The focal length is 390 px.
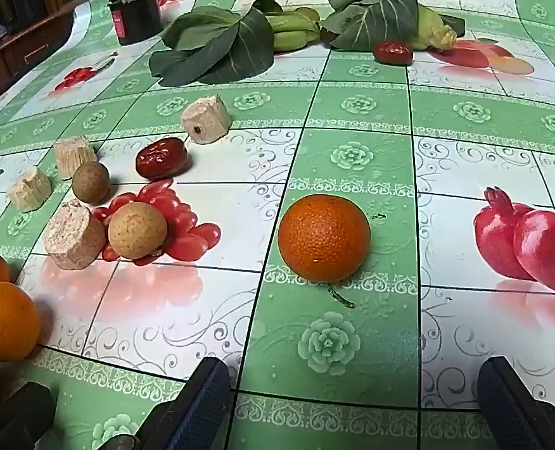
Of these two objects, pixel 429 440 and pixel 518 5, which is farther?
pixel 518 5

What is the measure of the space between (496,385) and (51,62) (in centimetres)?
59.4

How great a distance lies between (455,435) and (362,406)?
0.099 ft

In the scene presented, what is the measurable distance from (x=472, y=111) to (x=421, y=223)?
0.105 meters

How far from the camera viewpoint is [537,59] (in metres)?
0.264

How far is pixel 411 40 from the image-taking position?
0.259 m

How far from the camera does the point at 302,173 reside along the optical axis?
18.2 centimetres

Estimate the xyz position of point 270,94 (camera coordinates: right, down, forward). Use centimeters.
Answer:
(-0.6, -8.4, 24.2)

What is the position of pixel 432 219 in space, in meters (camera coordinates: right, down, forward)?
(0.064, -0.003, 0.153)

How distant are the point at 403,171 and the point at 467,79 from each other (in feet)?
0.403

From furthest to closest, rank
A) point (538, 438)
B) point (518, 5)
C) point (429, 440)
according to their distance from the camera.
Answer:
point (518, 5) > point (429, 440) > point (538, 438)

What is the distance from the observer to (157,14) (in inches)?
15.57

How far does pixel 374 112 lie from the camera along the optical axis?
21.2cm

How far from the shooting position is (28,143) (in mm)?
276

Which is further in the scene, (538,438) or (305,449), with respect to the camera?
(305,449)

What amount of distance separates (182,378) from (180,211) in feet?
0.266

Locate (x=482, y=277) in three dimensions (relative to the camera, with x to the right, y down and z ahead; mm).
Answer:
(76, 19, 130)

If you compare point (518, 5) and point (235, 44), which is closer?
point (235, 44)

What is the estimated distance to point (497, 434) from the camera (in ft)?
0.264

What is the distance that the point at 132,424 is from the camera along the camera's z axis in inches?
4.46

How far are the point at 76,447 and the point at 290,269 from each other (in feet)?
0.336

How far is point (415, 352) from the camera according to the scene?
4.56 inches

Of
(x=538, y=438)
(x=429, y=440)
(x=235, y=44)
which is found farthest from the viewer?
(x=235, y=44)
